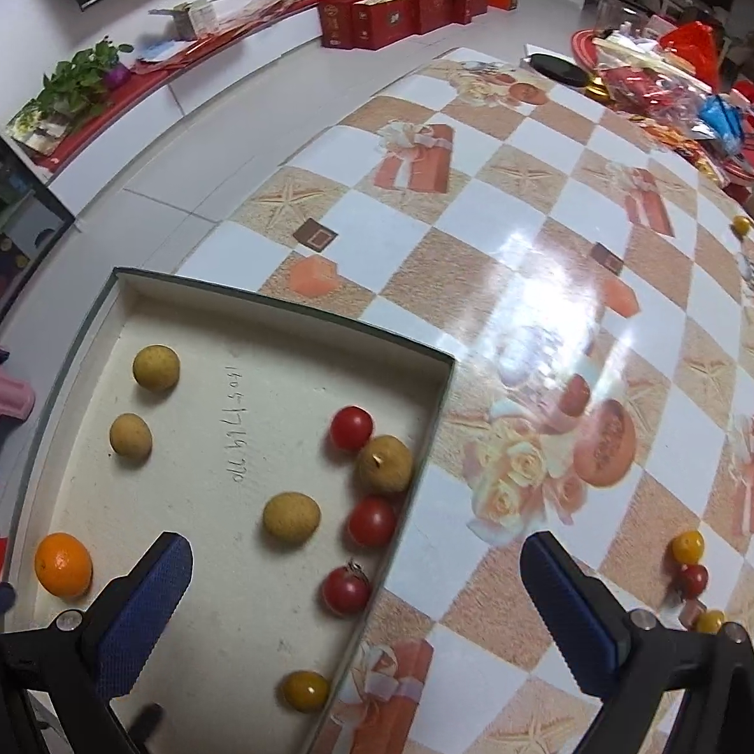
Input: The red cherry tomato at <351, 425> — depth? Report lengths in centimetres.
Output: 18.4 cm
Input: For my lab report, what is the width of the red cherry tomato at <351, 425>? Report lengths in centimetres.
Output: 2.0 cm
